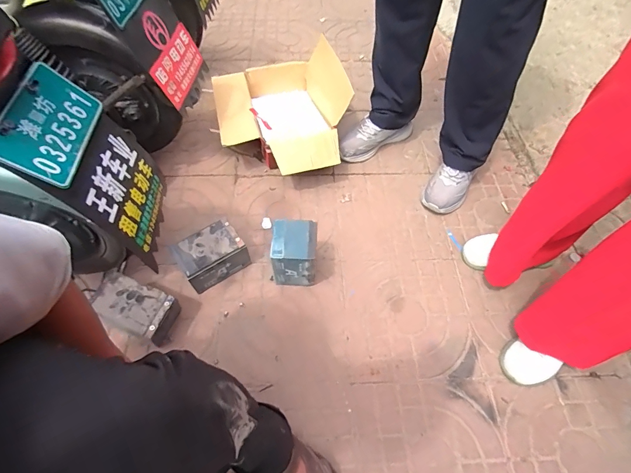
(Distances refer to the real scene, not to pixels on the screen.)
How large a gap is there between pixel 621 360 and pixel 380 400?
1.838 feet

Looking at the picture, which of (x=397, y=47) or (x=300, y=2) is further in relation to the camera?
(x=300, y=2)

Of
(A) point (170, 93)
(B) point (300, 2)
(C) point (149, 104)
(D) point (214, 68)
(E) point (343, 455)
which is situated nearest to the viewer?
(E) point (343, 455)

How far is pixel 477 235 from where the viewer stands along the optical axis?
3.191ft

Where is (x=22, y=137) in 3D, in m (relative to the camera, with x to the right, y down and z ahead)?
(-0.377, -0.127, 0.447)

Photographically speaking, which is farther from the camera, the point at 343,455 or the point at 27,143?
the point at 343,455

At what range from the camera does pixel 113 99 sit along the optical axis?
831mm

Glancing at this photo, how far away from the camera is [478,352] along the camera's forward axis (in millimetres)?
801

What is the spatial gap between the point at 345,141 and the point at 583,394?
862 millimetres

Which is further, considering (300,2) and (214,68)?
(300,2)

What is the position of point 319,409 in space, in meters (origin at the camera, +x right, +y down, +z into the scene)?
(0.008, 0.362, 0.728)

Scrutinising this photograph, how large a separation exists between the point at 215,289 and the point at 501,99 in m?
0.82

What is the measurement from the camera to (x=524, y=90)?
123.3 cm

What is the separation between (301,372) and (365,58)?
122.4 centimetres

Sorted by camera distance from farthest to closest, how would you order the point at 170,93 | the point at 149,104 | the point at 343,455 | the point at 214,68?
the point at 214,68, the point at 149,104, the point at 170,93, the point at 343,455

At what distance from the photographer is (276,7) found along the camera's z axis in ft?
5.32

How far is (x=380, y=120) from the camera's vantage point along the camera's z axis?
1035 mm

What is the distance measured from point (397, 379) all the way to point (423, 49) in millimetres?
795

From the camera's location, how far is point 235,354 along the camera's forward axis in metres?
0.78

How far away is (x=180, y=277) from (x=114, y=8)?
1.920 ft

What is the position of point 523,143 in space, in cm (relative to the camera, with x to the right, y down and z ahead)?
(68.3, -30.3, 113.9)

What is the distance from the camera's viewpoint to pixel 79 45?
74.9 centimetres

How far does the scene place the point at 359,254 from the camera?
924 millimetres
